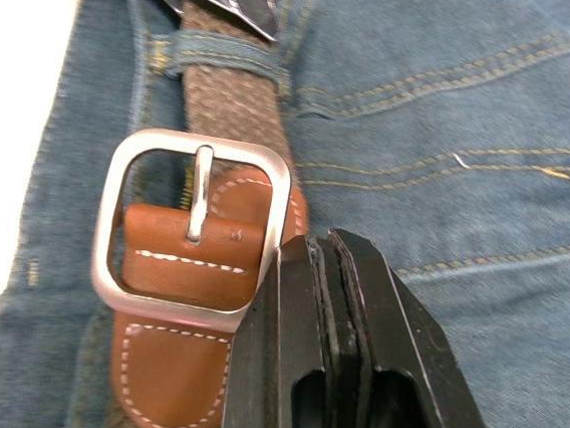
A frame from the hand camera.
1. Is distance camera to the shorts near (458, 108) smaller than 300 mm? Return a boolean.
True
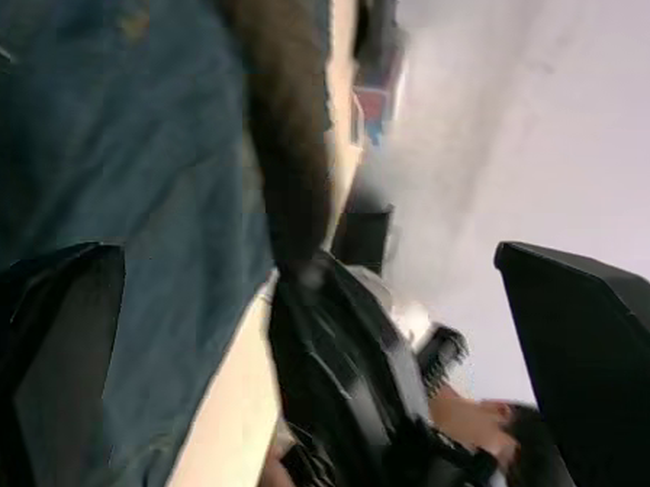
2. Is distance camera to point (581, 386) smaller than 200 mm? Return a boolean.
True
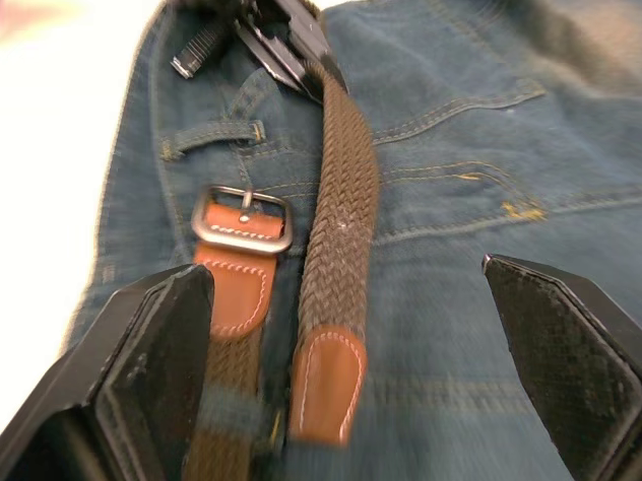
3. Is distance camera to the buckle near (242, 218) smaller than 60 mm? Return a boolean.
False
